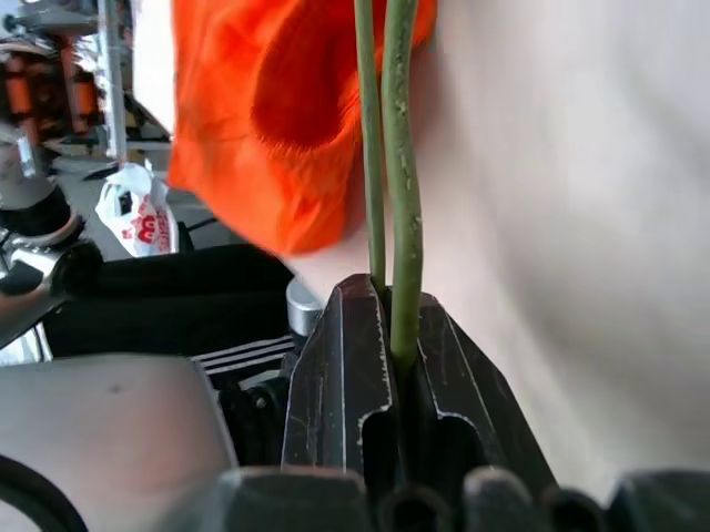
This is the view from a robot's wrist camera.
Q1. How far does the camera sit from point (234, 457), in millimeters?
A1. Seen from the camera, point (234, 457) lies at a depth of 284 millimeters.

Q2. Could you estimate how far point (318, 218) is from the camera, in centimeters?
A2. The estimated depth of point (318, 218) from the camera is 16.8 centimeters.

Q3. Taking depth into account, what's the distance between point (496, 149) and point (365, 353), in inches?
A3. The direct distance between point (496, 149) and point (365, 353) works out to 3.2 inches.

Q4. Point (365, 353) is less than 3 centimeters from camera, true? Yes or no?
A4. no

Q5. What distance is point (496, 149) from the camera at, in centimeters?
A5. In camera coordinates, point (496, 149) has a depth of 11.9 centimeters.

